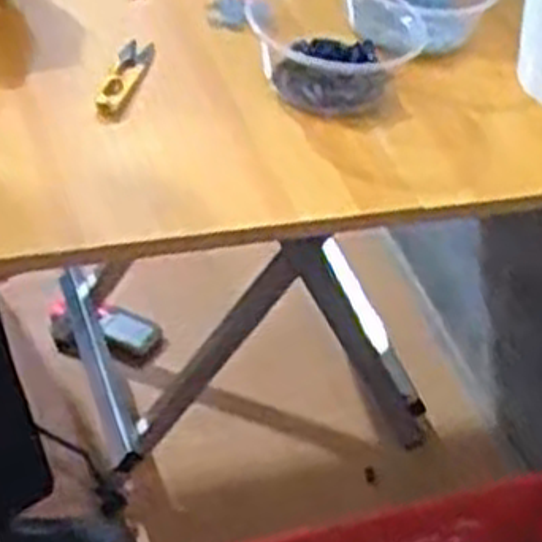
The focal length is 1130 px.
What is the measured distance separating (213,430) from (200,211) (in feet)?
1.894

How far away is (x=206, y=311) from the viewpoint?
1403 mm

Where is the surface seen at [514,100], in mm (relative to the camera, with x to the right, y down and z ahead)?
(206, -145, 945)

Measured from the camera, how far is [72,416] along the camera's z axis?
1.389 m

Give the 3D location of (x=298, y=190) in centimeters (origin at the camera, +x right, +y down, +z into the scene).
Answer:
(2.0, -5.7, 81.3)

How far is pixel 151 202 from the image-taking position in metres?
0.787

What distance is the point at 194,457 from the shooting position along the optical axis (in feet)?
4.290

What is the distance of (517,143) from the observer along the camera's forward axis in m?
0.900

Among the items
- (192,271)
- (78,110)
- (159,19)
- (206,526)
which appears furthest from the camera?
(192,271)

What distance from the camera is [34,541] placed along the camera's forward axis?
1.083 m

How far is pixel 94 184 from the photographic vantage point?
0.812 m

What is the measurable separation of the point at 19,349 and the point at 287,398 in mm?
331

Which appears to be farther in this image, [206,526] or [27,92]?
[206,526]

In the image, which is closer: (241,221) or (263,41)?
(241,221)

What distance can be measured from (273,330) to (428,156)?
0.544 meters

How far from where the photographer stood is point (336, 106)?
873mm

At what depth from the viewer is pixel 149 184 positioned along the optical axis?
2.654ft

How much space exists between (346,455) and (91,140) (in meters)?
0.589

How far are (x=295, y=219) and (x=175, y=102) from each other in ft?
0.587

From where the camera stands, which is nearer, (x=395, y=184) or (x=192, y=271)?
(x=395, y=184)

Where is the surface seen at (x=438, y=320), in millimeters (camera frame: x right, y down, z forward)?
(230, 69, 1544)

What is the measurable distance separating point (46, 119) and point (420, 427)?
2.248 feet

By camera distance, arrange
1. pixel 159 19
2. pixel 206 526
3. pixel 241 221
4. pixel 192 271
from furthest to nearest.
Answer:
pixel 192 271, pixel 206 526, pixel 159 19, pixel 241 221
